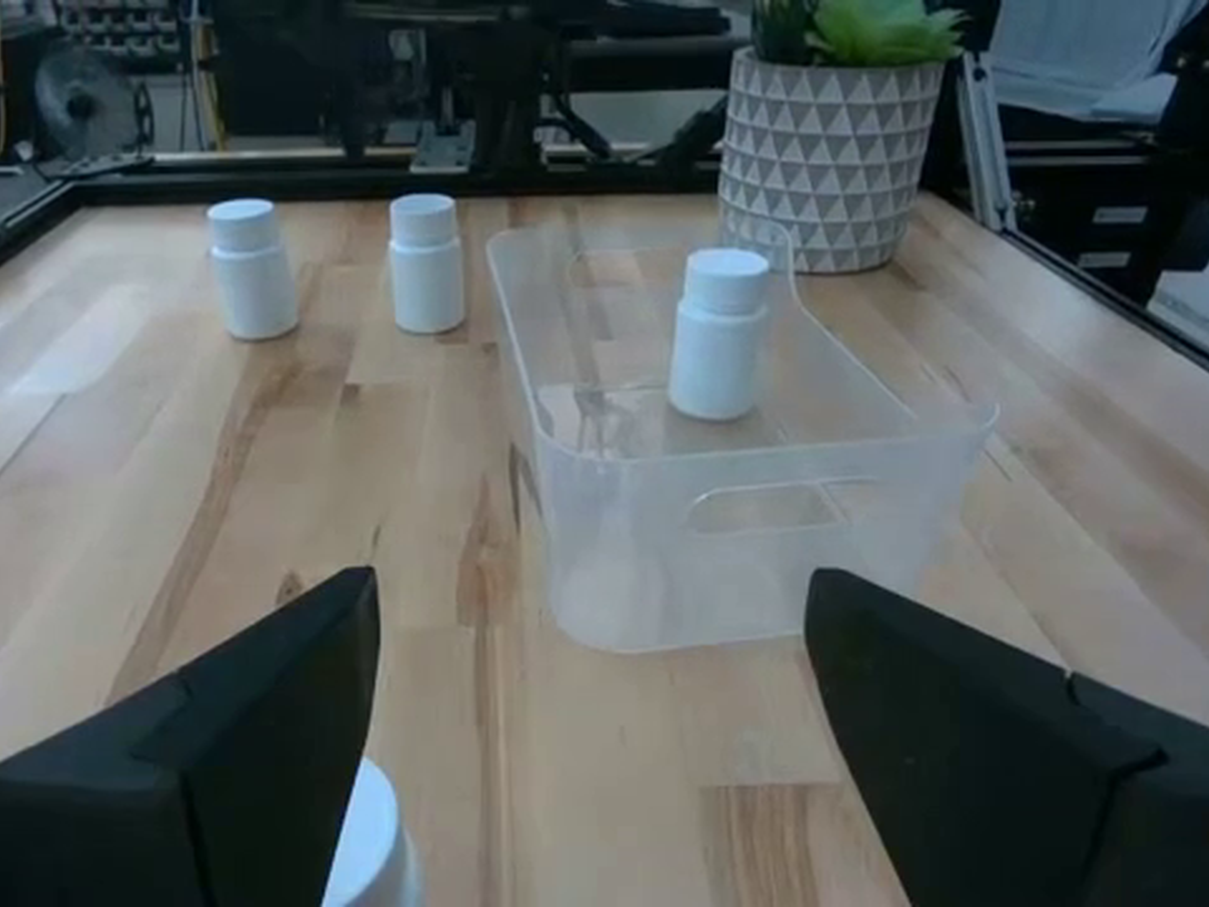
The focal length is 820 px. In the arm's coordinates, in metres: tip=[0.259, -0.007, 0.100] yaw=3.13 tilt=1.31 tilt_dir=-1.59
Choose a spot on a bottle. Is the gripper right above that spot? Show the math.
Bottle: at (721, 328)
Spot straight below the gripper: below the picture
Offset right in the picture ~ 0.082 m
Offset up in the picture ~ 0.267 m
Picture right, in the arm's axes = (cos(yaw), sin(yaw)) = (cos(3.13), sin(3.13)) = (-1.000, 0.012)
Picture up, in the arm's axes = (-sin(yaw), cos(yaw)) = (-0.012, -1.000)
Move = offset right * picture right + offset up * picture up = 0.082 * (-1.000, 0.012) + 0.267 * (-0.012, -1.000) = (-0.085, -0.266) m
Goal = tip + move = (0.259, -0.007) + (-0.085, -0.266) = (0.174, -0.273) m
Length of the move = sqrt((-0.085)**2 + (-0.266)**2) = 0.279 m
Lined up (within 0.02 m)? 0.279 >= 0.02, so no
